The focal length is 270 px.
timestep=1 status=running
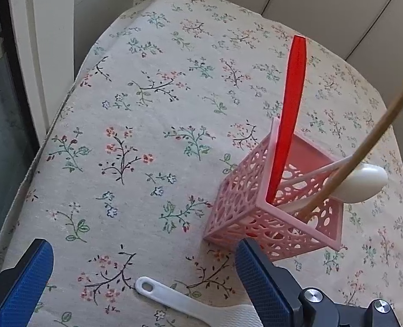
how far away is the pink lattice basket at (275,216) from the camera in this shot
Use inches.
6.2

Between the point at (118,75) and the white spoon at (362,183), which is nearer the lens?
white spoon at (362,183)

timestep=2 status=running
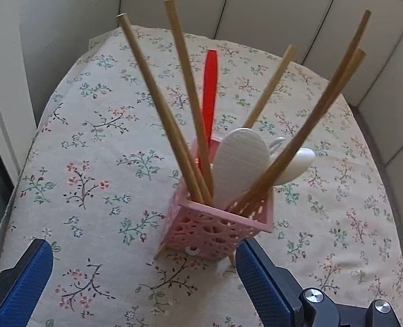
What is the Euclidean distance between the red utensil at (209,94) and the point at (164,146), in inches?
5.9

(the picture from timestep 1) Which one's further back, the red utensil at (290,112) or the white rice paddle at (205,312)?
white rice paddle

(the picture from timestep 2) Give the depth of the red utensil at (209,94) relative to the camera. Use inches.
8.5

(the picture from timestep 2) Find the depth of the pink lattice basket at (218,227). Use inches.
8.5

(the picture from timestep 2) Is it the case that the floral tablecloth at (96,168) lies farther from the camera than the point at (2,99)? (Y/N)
Y

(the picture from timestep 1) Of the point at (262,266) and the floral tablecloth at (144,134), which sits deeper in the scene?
floral tablecloth at (144,134)

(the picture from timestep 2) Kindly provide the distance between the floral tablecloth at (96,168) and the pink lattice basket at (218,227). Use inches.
6.4

